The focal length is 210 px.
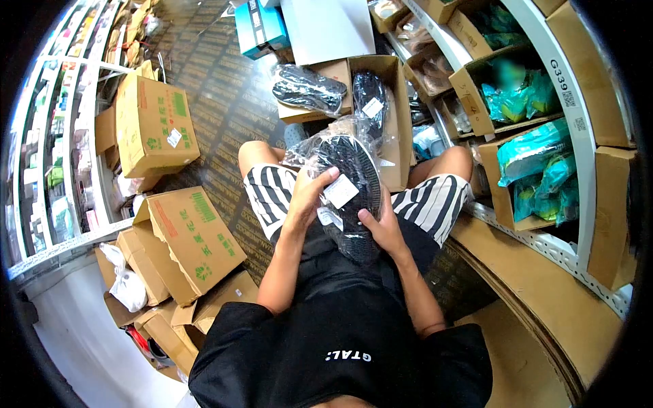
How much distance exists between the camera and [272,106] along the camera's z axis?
1.025 meters

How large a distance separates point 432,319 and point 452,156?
43.0cm

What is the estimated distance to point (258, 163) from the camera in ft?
1.769

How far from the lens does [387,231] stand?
36.0cm

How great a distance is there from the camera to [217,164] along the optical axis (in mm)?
1138

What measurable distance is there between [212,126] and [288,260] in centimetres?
111.0

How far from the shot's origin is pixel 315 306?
0.400 meters

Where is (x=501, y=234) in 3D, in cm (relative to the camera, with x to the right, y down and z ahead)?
(54.4, 8.6, 46.6)

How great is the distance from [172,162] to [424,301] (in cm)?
129.9

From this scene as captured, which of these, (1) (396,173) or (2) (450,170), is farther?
(1) (396,173)

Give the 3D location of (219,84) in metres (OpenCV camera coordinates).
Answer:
(-0.664, -0.770, 1.050)

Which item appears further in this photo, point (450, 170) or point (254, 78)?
point (254, 78)

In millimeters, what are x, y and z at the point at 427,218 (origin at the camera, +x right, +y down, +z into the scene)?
(265, 31, 485)

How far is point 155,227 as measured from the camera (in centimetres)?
73.8

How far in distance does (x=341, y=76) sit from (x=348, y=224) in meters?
0.604

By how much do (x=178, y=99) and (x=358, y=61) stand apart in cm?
125.8

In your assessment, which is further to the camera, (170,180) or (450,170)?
(170,180)

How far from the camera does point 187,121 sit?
1074 millimetres

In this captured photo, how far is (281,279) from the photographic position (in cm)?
39.2

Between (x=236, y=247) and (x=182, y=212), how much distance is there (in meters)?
0.397

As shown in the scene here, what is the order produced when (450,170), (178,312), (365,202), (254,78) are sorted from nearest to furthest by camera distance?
(365,202) < (450,170) < (178,312) < (254,78)

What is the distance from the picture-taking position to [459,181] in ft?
1.540

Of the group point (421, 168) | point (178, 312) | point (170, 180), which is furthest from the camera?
point (170, 180)
